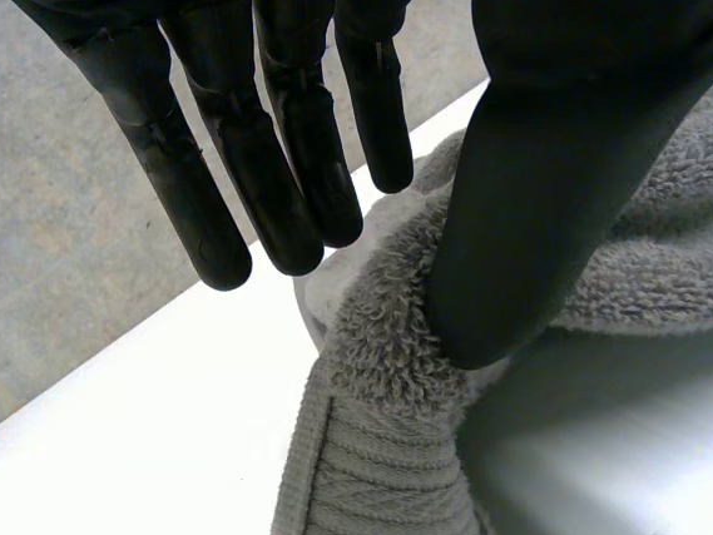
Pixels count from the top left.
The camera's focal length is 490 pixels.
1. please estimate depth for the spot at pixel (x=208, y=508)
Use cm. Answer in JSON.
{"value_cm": 25.7}
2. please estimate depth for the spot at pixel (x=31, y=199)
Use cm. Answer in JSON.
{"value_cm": 59.8}
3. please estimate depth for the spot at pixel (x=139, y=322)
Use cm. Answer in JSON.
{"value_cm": 66.7}
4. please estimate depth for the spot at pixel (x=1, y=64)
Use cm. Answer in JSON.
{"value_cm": 56.6}
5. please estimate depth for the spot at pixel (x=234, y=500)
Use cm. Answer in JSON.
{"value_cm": 25.1}
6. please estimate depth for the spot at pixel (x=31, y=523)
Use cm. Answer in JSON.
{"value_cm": 34.9}
